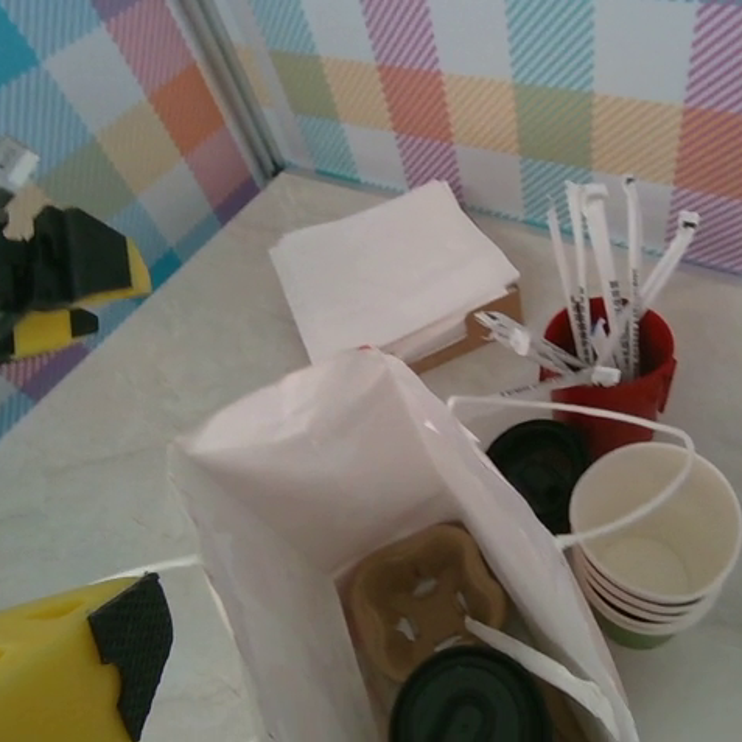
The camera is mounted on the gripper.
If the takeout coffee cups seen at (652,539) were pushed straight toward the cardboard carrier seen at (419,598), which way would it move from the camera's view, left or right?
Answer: left
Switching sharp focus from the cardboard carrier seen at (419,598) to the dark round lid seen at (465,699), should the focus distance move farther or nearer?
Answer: nearer
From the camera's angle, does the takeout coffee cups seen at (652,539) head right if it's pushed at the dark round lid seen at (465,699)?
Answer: no
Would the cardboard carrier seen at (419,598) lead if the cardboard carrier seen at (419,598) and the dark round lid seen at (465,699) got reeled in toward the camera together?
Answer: no
